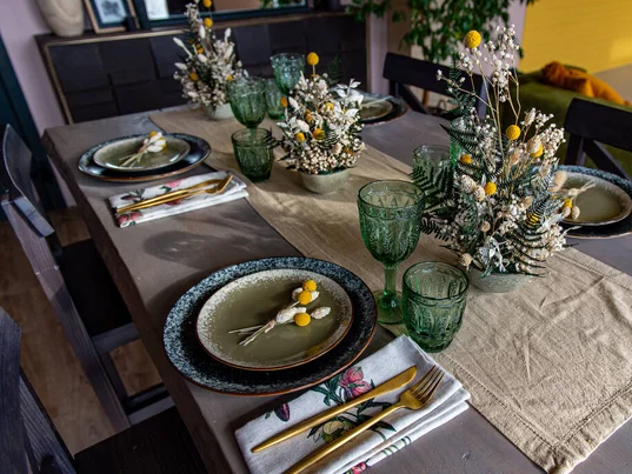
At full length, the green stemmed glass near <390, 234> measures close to 17.9 cm.
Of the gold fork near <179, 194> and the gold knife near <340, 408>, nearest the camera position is the gold knife.
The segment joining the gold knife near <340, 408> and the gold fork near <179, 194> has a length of 57.4 cm.
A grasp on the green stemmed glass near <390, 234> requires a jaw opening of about 7.2 cm.
